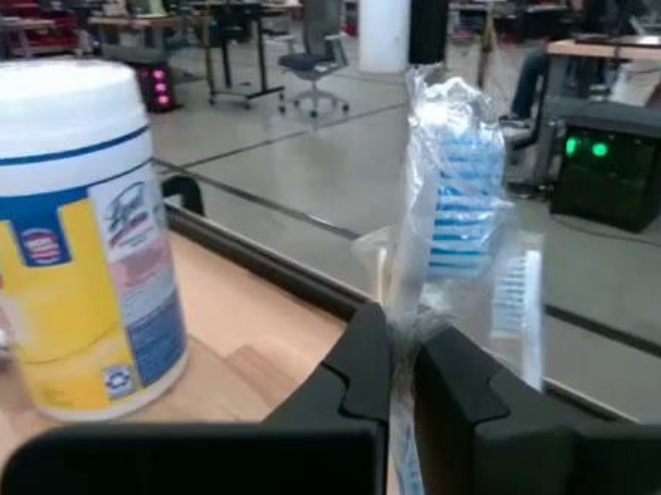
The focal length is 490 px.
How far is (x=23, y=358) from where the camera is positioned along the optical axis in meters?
0.302

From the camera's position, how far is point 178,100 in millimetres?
5349

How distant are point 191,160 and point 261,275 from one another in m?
3.336

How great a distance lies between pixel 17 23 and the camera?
5527 mm

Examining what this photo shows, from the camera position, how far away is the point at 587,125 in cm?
249.5

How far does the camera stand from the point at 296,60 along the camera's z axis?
4612 mm

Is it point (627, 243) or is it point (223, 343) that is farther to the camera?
point (627, 243)

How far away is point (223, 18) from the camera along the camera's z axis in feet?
16.863

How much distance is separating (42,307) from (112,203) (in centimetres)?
7.1

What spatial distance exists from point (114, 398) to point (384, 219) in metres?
2.404

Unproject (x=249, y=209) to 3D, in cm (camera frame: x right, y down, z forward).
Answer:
(-46.0, -22.0, 281.8)

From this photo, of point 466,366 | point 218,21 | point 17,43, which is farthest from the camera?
point 17,43

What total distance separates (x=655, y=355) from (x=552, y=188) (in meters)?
1.413

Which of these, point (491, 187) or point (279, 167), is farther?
point (279, 167)

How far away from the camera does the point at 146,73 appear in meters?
4.819

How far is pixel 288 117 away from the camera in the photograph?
4726 millimetres

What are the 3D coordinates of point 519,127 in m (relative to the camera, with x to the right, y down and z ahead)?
(1.379, -0.873, 3.454)

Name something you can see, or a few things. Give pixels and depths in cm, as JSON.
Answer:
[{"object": "wrapped blue toothbrush", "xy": [458, 194], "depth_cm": 8.7}]
